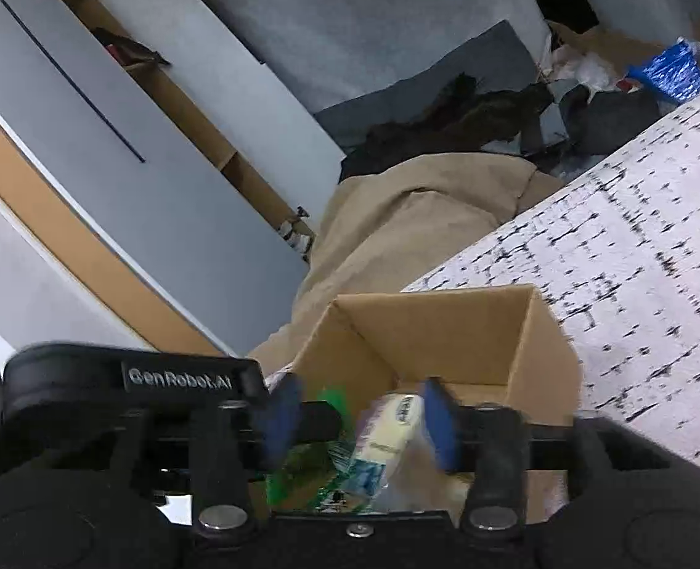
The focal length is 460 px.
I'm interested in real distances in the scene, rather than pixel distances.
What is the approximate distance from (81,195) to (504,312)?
0.951m

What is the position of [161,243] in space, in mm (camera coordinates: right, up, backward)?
(-457, 98, -1043)

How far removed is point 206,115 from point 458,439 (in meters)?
1.836

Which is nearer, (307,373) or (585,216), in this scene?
(307,373)

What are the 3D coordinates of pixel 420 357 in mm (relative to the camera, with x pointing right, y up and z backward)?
(49, -52, -318)

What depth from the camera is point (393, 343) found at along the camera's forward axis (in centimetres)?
32.0

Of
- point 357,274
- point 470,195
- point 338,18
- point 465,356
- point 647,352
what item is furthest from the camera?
point 338,18

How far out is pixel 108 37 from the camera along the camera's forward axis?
1399mm

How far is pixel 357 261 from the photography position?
0.671 m

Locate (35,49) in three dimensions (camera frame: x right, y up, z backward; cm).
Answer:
(-87.5, 63.9, -92.3)

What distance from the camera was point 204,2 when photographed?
1.490 m

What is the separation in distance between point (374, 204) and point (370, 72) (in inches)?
43.69

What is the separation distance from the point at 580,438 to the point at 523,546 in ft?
0.110

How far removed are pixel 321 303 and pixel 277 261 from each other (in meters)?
0.893

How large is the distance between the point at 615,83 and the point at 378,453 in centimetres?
156.9

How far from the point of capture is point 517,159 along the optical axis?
83.7cm

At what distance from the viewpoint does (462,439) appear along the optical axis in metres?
0.087

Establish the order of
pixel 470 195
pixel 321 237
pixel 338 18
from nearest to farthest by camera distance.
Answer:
pixel 470 195, pixel 321 237, pixel 338 18

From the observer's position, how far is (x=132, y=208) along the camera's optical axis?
1.009m

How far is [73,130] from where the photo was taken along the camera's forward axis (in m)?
0.942

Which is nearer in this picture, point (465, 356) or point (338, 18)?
point (465, 356)

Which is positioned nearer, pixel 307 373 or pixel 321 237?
pixel 307 373

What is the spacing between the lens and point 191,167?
1.350 metres
